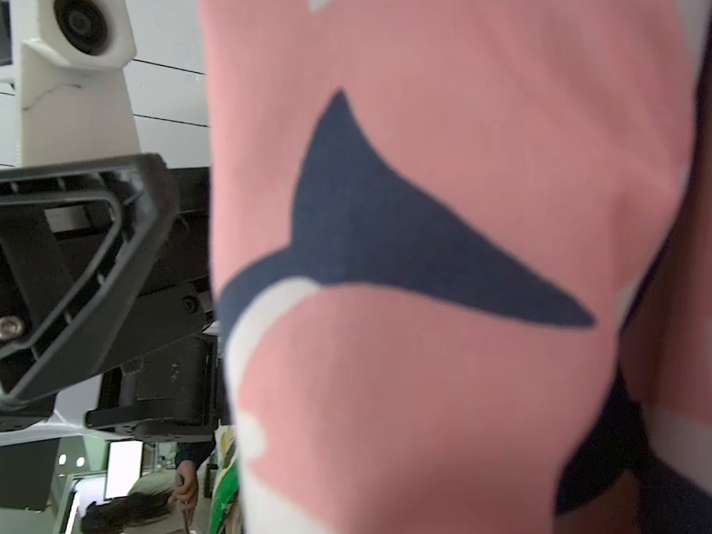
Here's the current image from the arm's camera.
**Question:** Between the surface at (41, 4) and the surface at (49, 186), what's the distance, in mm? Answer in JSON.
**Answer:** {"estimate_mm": 74}

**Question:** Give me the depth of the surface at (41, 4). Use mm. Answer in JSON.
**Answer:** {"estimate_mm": 167}

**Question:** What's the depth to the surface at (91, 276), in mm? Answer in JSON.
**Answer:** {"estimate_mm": 131}

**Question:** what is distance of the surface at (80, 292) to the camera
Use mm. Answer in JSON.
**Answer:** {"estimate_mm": 132}

